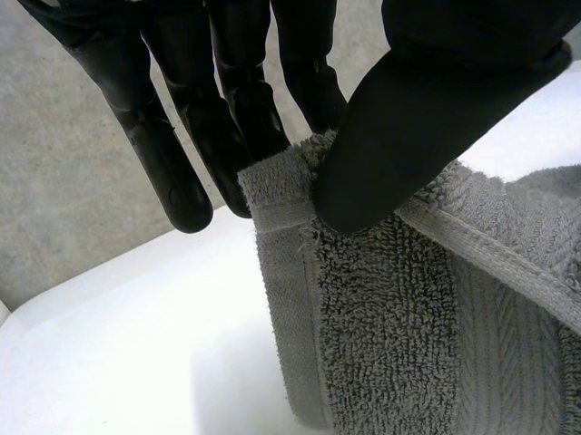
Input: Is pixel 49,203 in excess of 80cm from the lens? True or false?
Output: false
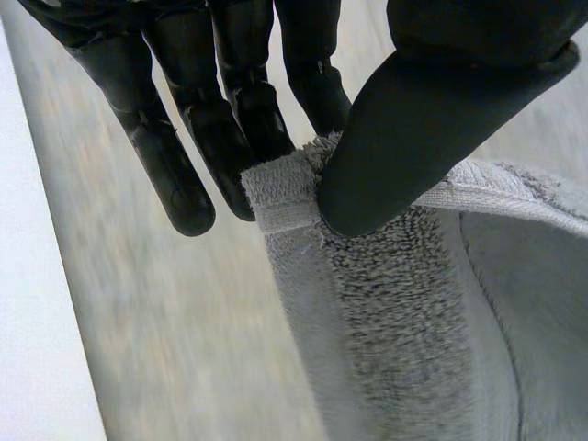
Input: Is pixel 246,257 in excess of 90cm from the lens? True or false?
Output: false
